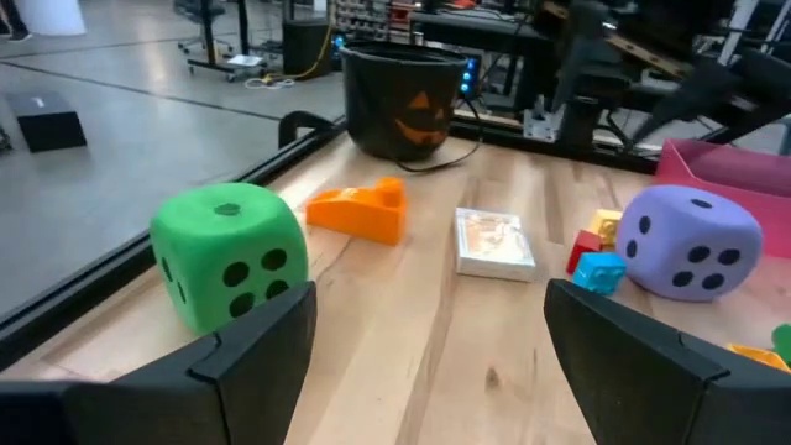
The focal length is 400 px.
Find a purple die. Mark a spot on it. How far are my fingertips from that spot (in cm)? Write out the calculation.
Where the fingertips would meet: at (436, 296), depth ≈ 11.0 cm
Purple die: at (690, 236), depth ≈ 31.9 cm
Ahead = object depth − fingertip depth = 31.9 − 11.0 = 20.9 cm
Right of the fingertips ≈ 22.4 cm
Down from the fingertips ≈ -1.1 cm
Total distance = √(ahead² + right² + down²) = √(20.9² + 22.4² + (-1.1)²) = 30.7 cm
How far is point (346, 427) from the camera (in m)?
0.220
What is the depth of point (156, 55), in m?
4.280
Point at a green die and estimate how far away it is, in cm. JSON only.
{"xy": [226, 234], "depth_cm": 23.3}
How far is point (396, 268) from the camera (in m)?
0.348
